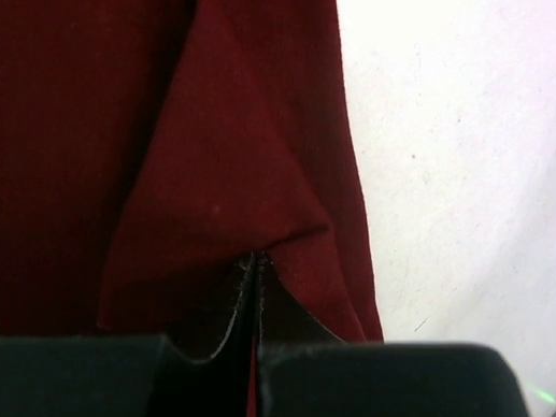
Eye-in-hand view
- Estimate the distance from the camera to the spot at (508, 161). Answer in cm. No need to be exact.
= 24
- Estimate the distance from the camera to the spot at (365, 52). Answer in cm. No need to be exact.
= 16
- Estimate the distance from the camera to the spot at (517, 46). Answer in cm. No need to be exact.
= 21
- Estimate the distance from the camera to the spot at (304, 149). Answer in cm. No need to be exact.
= 14
